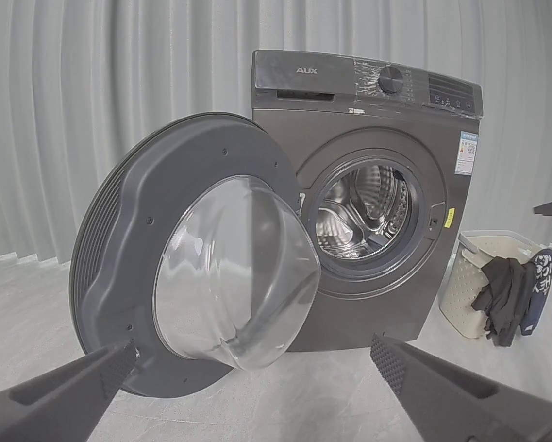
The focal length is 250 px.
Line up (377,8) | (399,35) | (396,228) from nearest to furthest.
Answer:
1. (396,228)
2. (377,8)
3. (399,35)

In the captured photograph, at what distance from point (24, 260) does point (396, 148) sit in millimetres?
1819

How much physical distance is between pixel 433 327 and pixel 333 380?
494 millimetres

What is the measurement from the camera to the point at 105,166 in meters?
0.93

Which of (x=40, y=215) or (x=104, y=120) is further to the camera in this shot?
(x=40, y=215)

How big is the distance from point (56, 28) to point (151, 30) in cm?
47.4

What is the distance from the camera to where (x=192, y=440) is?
0.47m

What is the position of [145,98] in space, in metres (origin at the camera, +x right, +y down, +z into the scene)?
(-0.519, -0.499, 0.879)

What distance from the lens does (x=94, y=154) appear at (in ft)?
3.10

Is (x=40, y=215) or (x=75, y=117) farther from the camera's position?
(x=40, y=215)

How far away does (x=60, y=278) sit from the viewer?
0.97 m

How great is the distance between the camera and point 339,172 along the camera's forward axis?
21.87 inches

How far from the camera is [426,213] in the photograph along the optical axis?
614 millimetres

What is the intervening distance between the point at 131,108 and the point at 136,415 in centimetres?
109.9

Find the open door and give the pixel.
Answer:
(191,252)

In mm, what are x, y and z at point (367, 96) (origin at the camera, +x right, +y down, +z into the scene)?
(197, -259, 488)

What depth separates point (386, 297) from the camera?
0.69 m

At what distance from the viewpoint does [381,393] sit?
629 millimetres
